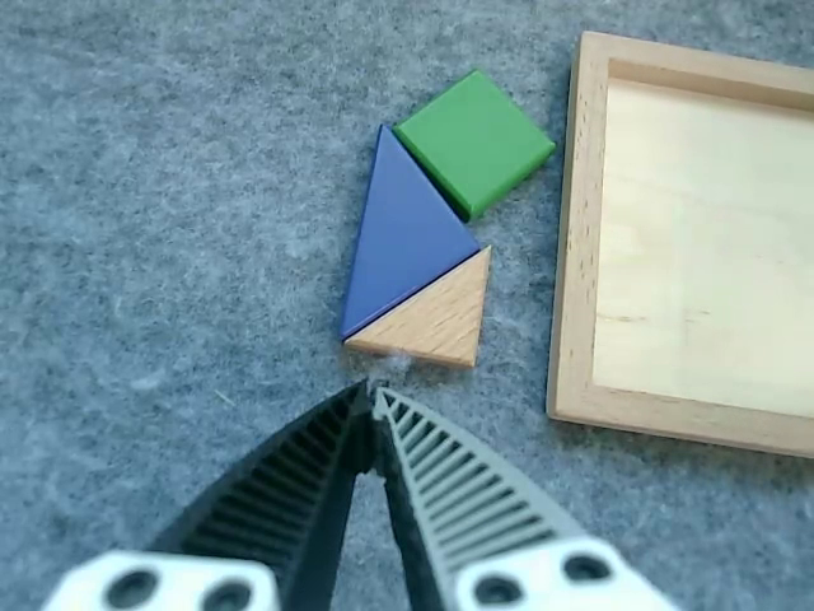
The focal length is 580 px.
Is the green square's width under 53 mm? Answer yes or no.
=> yes
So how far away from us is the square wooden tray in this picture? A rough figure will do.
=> 160 mm
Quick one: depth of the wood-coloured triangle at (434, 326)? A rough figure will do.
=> 145 mm
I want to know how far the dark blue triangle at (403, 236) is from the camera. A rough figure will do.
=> 152 mm
